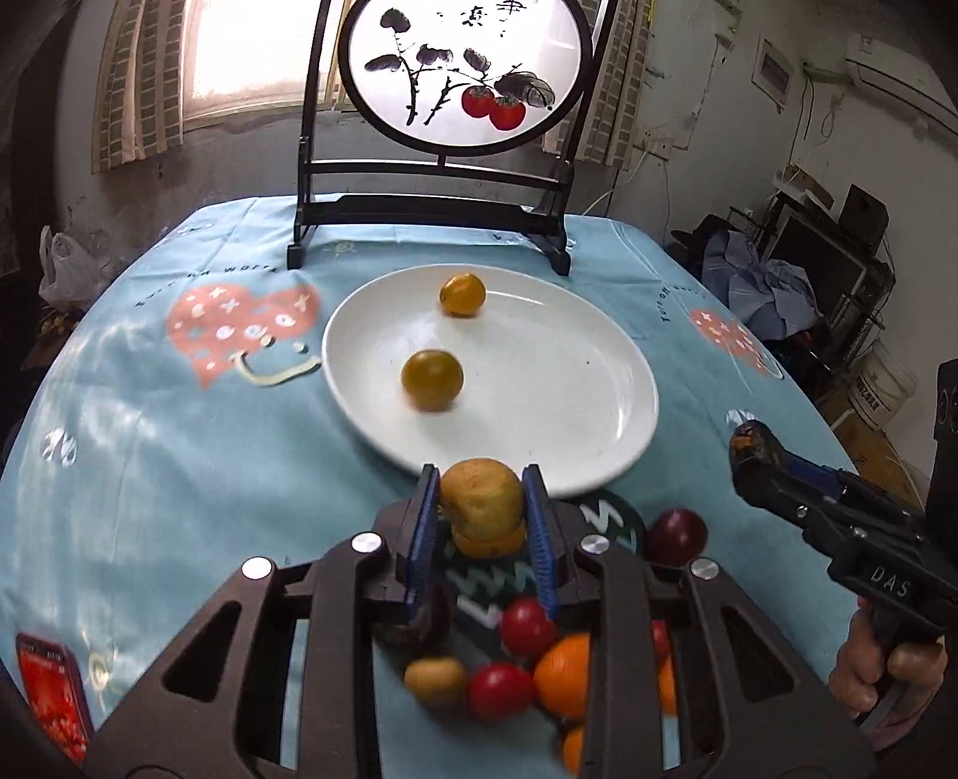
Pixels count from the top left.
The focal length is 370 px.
Determine whether the yellowish-brown fruit located at (434, 380) is narrower than 80 millimetres. Yes or no? -> yes
From this vantage point, how far off is the yellowish-brown fruit located at (434, 380)? No need to be exact. -> around 229 millimetres
How far back from the lens is the white plate? No need to be exact. -> around 289 millimetres
